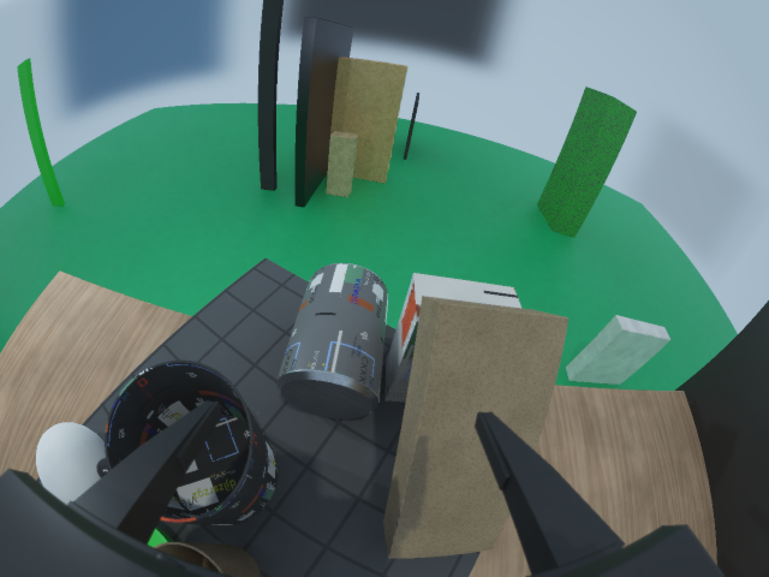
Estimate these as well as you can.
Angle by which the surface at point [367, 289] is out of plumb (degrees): 63
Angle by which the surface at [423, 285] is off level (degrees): 0
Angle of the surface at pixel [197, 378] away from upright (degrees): 0
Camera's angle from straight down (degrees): 45
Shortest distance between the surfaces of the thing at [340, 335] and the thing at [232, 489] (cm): 3
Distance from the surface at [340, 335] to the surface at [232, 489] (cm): 14
